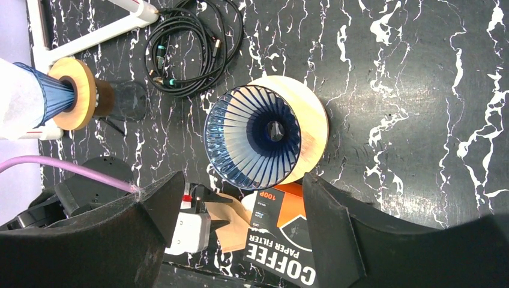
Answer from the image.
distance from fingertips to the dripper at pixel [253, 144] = 15 centimetres
